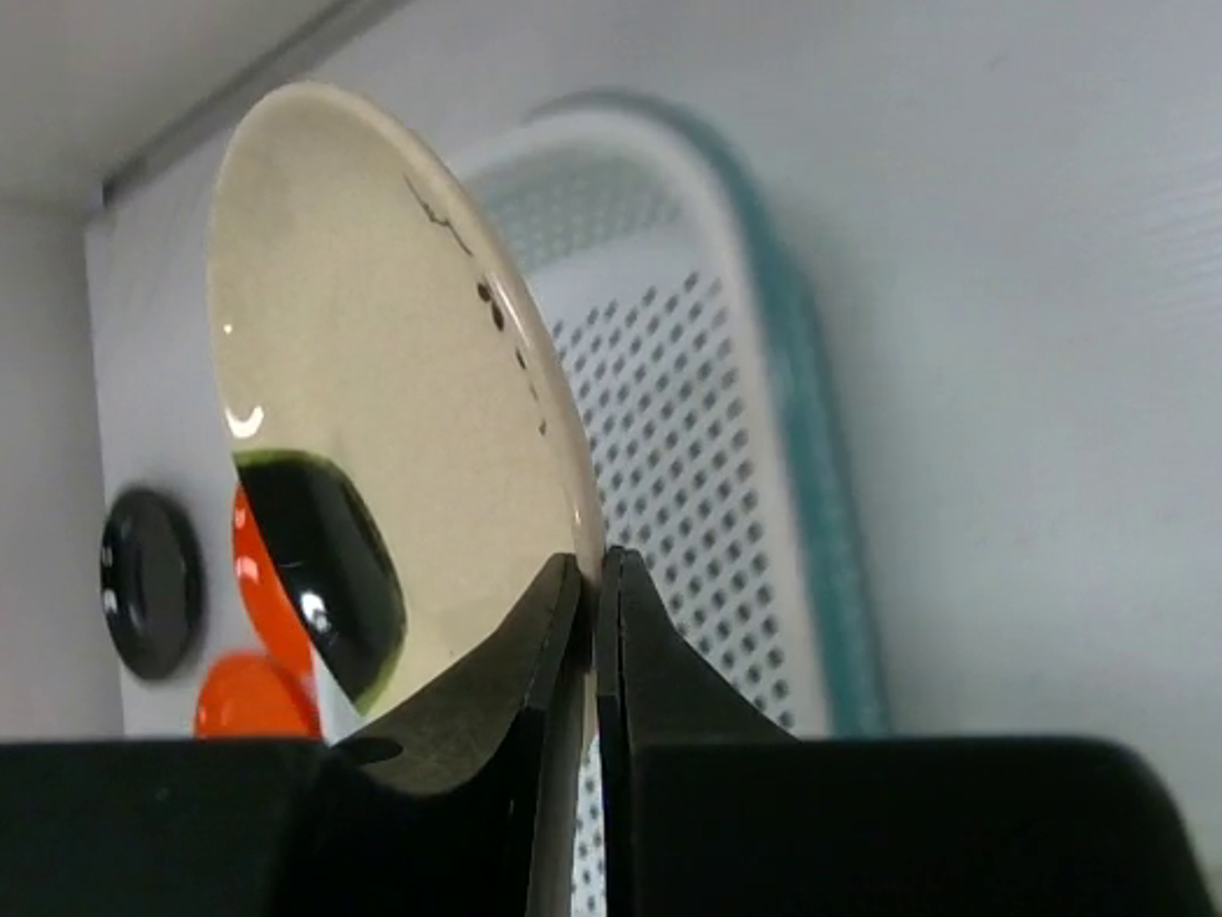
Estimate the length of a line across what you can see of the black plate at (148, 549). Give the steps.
Physical span ≈ 14.4 cm
Opposite edges: (151, 491), (151, 680)
Span in pixels = 680 - 491 = 189 px
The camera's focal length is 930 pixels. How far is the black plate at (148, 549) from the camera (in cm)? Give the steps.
Distance from the camera = focal length · physical span / span in pixels = 930 · 14.4 / 189 = 70.9 cm
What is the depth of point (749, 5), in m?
0.352
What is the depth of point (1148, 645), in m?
0.272
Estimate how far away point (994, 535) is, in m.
0.300
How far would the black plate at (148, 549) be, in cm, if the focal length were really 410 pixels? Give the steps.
Distance from the camera = focal length · physical span / span in pixels = 410 · 14.4 / 189 = 31.2 cm
